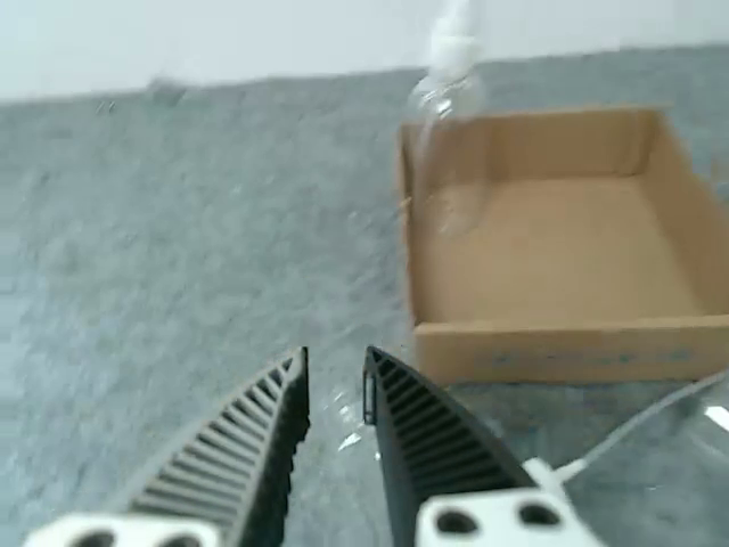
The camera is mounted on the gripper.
[request] For the point at 473,213 and the point at 153,343, whose distance to the camera is larger?
[reply] The point at 473,213 lies farther out.
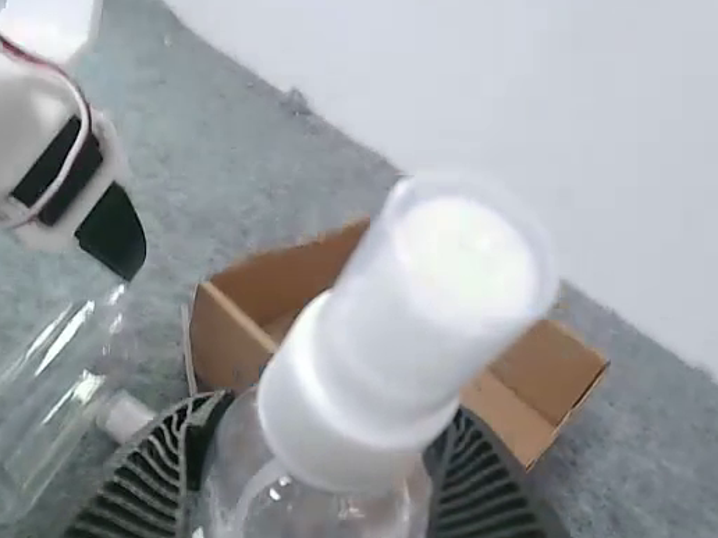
[request] For the point at 156,281 and the point at 45,427, whose distance to the camera is larger?
[reply] The point at 156,281 lies farther out.
